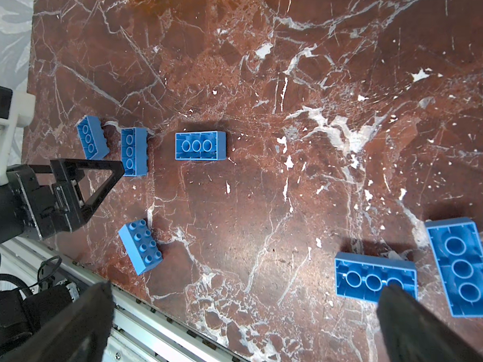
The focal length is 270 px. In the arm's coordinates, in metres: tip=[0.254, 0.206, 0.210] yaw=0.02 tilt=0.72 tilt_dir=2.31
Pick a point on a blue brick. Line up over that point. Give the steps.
Blue brick: at (365, 273)
Spot straight below the gripper: (340, 205)
Gap right in the image ≈ 0.023 m
Gap up in the image ≈ -0.051 m
Image right, in the arm's axes = (cos(yaw), sin(yaw)) = (cos(0.02), sin(0.02)) = (1.000, 0.020)
Image up, in the arm's axes = (-sin(yaw), cos(yaw)) = (-0.020, 1.000)
Move = gap right × image right + gap up × image up = 0.023 × (1.000, 0.020) + (-0.051) × (-0.020, 1.000) = (0.024, -0.051) m
Goal = tip + move = (0.254, 0.206) + (0.024, -0.051) = (0.278, 0.155) m
Distance to move = √(0.024² + (-0.051)²) = 0.056 m
Already lined up (within 0.02 m)? 0.056 ≥ 0.02, so no
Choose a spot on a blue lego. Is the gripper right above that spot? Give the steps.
Blue lego: at (458, 252)
Spot straight below the gripper: (340, 205)
Gap right in the image ≈ 0.090 m
Gap up in the image ≈ -0.023 m
Image right, in the arm's axes = (cos(yaw), sin(yaw)) = (cos(0.02), sin(0.02)) = (1.000, 0.020)
Image up, in the arm's axes = (-sin(yaw), cos(yaw)) = (-0.020, 1.000)
Move = gap right × image right + gap up × image up = 0.090 × (1.000, 0.020) + (-0.023) × (-0.020, 1.000) = (0.090, -0.021) m
Goal = tip + move = (0.254, 0.206) + (0.090, -0.021) = (0.344, 0.185) m
Distance to move = √(0.090² + (-0.021)²) = 0.092 m
Lined up (within 0.02 m)? 0.092 ≥ 0.02, so no
